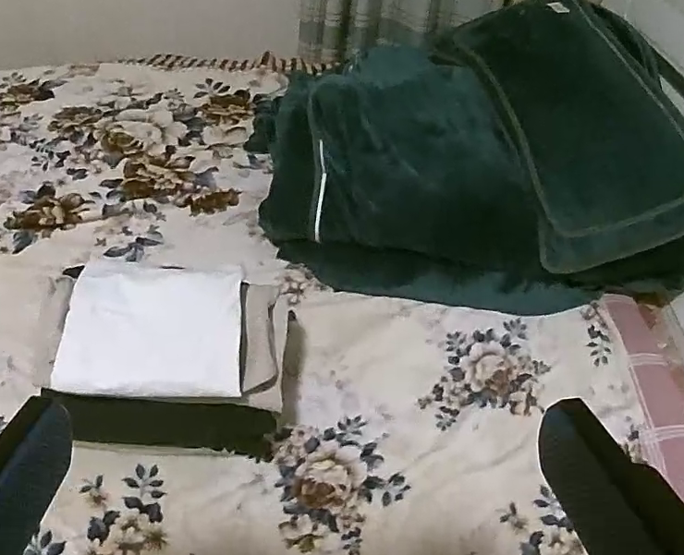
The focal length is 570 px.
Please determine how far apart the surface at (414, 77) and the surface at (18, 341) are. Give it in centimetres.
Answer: 84.8 centimetres
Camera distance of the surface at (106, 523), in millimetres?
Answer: 630 millimetres
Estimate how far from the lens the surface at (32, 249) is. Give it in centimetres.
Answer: 91.7 centimetres
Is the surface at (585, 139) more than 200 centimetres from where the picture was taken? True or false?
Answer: False
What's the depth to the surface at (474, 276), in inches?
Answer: 36.8 inches
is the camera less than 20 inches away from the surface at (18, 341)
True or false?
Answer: False
